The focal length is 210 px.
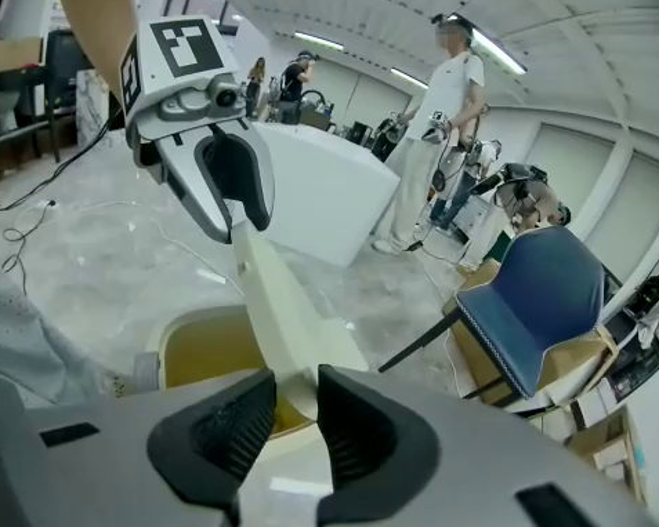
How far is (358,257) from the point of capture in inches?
55.69

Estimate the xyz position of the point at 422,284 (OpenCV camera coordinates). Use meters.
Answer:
(0.680, 0.154, 1.506)

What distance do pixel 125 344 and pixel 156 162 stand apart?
661mm

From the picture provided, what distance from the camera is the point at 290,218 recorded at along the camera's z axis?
1.084 metres

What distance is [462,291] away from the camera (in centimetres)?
64.8

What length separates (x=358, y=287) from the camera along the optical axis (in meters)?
1.162

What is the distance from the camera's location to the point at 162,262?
724 mm

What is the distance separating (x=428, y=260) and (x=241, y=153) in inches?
80.47

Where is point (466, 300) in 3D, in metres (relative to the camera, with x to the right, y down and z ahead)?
(0.429, 0.111, 0.608)

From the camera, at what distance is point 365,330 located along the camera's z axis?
0.943m

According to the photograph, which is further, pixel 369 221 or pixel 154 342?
pixel 369 221

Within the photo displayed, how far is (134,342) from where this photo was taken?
18.34 inches

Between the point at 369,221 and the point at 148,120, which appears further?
the point at 369,221

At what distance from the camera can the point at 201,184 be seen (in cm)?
14.0

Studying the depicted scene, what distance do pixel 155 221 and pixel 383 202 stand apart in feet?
3.922

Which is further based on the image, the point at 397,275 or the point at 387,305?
the point at 397,275

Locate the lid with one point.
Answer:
[279, 311]

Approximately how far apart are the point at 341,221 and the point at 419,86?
17.066ft
